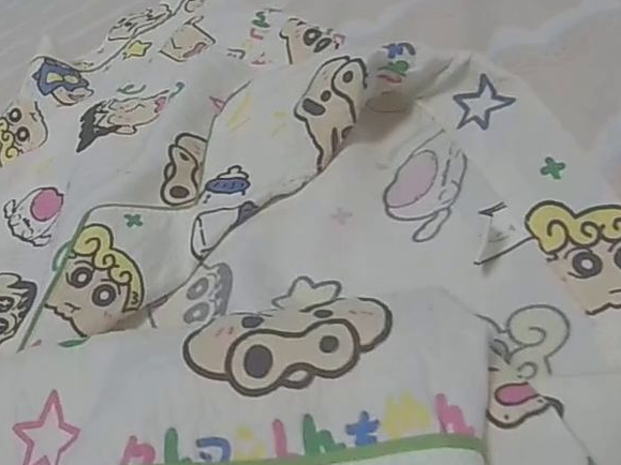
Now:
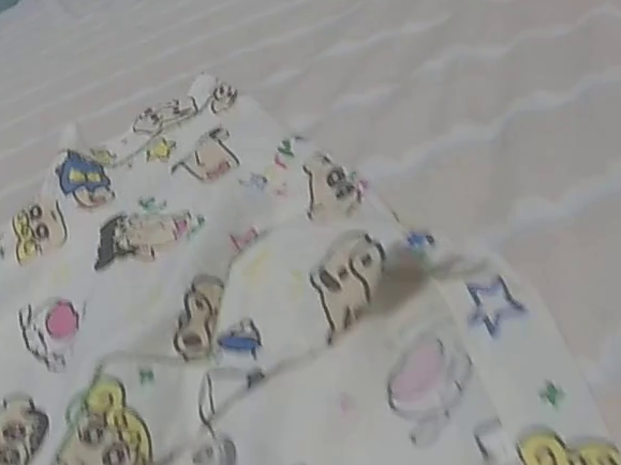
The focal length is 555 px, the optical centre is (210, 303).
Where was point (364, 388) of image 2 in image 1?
[359, 202]
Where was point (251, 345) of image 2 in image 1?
[240, 185]
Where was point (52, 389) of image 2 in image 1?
[38, 260]
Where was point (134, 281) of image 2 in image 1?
[117, 150]
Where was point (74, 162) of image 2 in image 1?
[51, 67]
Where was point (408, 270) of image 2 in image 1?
[393, 99]
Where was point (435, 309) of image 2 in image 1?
[425, 127]
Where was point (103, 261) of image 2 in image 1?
[85, 143]
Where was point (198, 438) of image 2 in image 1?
[192, 274]
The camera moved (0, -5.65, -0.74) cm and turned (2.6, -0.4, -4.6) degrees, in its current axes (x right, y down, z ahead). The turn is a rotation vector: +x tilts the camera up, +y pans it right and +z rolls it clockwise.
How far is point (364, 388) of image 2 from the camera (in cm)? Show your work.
In image 1: (359, 202)
Lens distortion: small
Without the rotation = (359, 202) rotated by (-2.6, 0.4, 4.6) degrees = (369, 240)
Shift in y = 240 - 388 = -148 px
Pixels from centre = 240 - 303 = -63 px
Depth = (focal length * move down - pixels from centre * move ahead) / shift = (555 * (-5.65) - (-63) * (-0.74)) / (-148) = (-3135.75 - 46.62) / (-148) = -3182.37 / (-148) = 21.5 cm
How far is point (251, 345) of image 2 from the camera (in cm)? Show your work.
In image 1: (240, 185)
Lens distortion: small
Without the rotation = (240, 185) rotated by (-2.6, 0.4, 4.6) degrees = (252, 214)
Shift in y = 214 - 345 = -131 px
Pixels from centre = 214 - 303 = -89 px
Depth = (focal length * move down - pixels from centre * move ahead) / shift = (555 * (-5.65) - (-89) * (-0.74)) / (-131) = (-3135.75 - 65.86) / (-131) = -3201.61 / (-131) = 24.4 cm
